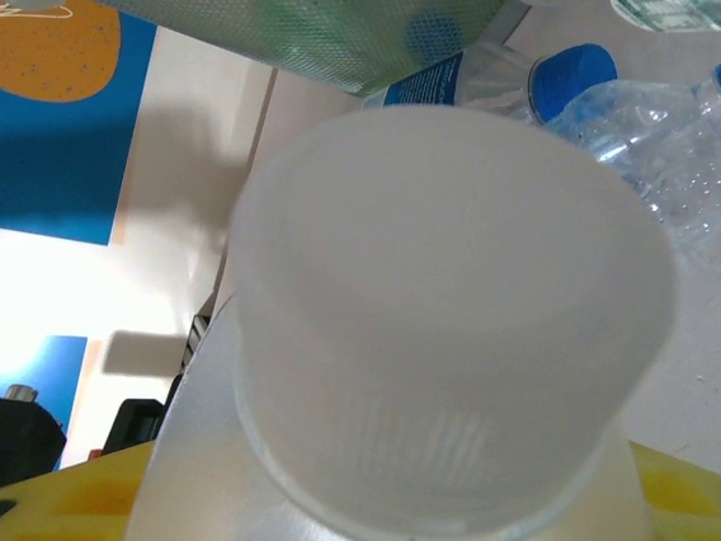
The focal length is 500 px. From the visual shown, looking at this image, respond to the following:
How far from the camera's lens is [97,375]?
2.176 feet

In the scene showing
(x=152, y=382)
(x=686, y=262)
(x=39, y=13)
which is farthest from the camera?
(x=152, y=382)

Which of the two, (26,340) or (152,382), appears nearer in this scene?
(26,340)

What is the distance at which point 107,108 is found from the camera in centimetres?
56.5

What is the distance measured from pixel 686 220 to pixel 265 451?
0.19 meters

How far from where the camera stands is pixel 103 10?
53.3 cm

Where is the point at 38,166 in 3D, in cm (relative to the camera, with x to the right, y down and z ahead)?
(-35.3, -11.4, 55.2)

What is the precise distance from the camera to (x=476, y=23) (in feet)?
0.88

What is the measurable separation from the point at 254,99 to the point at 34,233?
0.30 metres

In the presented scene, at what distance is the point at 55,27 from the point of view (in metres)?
0.52

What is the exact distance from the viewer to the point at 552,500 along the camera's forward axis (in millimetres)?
60

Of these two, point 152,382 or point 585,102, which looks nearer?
point 585,102

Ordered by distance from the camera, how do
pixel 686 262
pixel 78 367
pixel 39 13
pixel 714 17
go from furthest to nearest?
pixel 78 367
pixel 39 13
pixel 686 262
pixel 714 17

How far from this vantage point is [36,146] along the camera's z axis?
0.54 m

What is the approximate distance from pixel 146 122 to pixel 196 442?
60.2 centimetres

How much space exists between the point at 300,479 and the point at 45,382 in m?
0.70

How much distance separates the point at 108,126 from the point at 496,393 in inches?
24.49

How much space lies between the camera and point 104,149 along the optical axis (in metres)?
0.58

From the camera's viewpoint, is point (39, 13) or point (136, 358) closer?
point (39, 13)

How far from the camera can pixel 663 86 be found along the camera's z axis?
0.16m

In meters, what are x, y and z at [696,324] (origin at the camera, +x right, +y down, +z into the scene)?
(0.122, 0.020, 0.177)

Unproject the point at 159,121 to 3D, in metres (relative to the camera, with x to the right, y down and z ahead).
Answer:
(-0.238, -0.177, 0.595)

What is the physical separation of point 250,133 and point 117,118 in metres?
0.16
